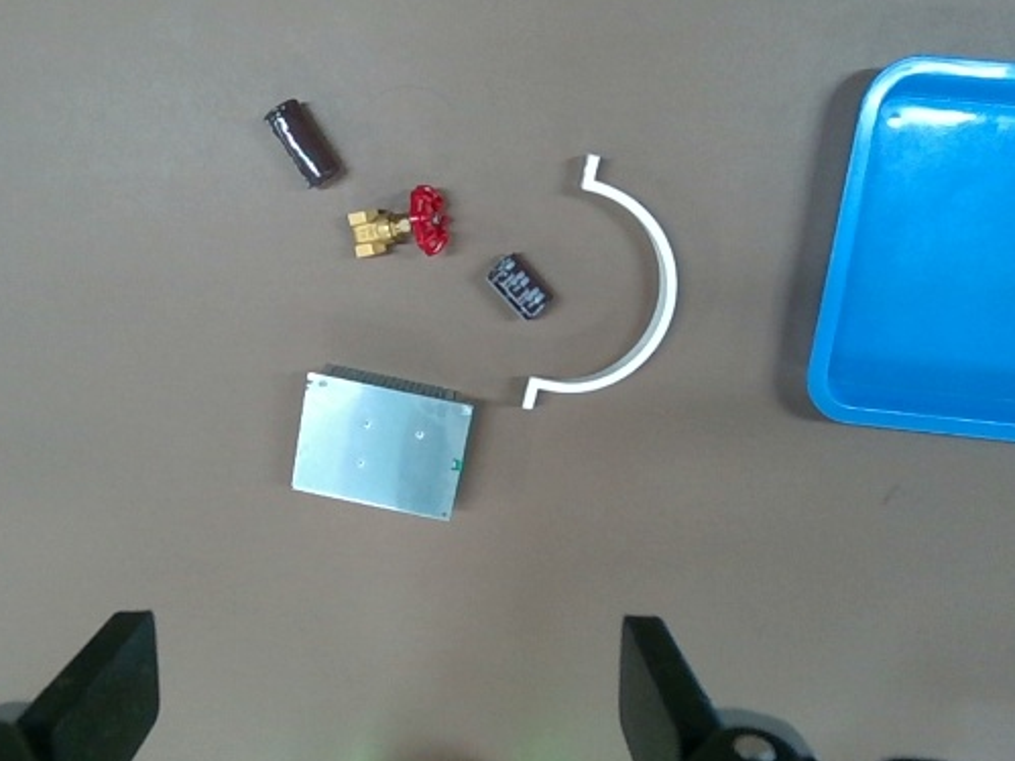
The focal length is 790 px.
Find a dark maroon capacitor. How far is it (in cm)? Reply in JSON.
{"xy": [289, 119], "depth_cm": 57.8}
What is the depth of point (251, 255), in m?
0.628
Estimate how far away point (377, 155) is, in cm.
60.4
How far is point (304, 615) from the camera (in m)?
0.692
